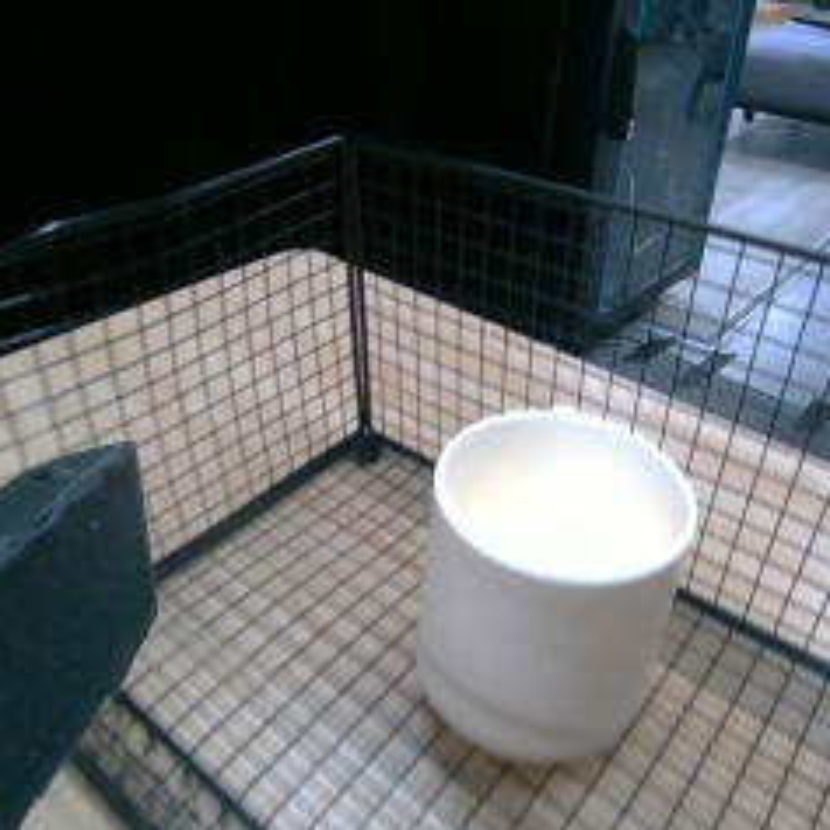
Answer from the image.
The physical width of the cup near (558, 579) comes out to 7.4cm.
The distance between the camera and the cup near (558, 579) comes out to 20.1cm.
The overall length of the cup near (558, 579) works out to 11.6cm.
